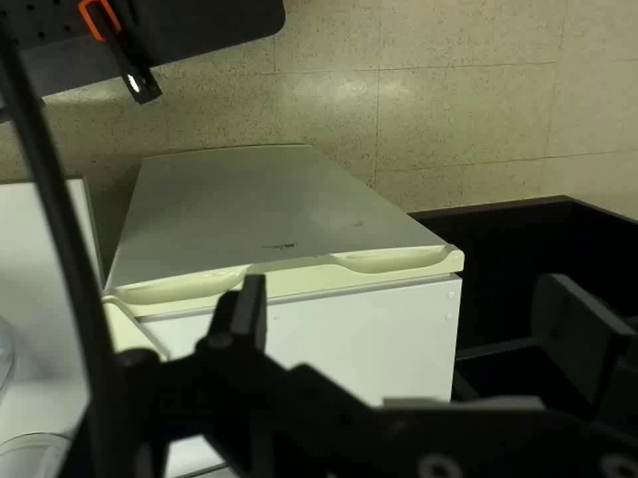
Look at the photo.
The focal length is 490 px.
> Find the distance between the fridge at pixel <288, 222> and the camera. Reply in plain English.
The distance between the lens and the fridge at pixel <288, 222> is 770 mm.
> From the floor at pixel <468, 112>, how far is the point at <464, 451>? Reply in plain English.
The Euclidean distance from the floor at pixel <468, 112> to the point at <464, 451> measures 1518 mm.
> Is the point at <129, 337> farther from the camera than the point at <481, 445>, or is it the other way around? Reply in plain English.
Comparing the point at <481, 445> and the point at <129, 337>, the more distant object is the point at <129, 337>.
> Work out whether the point at <597, 129> or the point at <240, 254> is the more distant one. Reply in plain English.
Of the point at <597, 129> and the point at <240, 254>, the one sitting further away is the point at <597, 129>.
> camera to the point at <459, 138> distance pls
Reply in plain English.
The estimated depth of the point at <459, 138> from the camera is 1504 mm.
> The point at <464, 451> closer than the floor at pixel <468, 112>? Answer yes or no.
Yes.
> Is the point at <195, 95> less than 700 mm from the camera? Answer yes or no.
No.
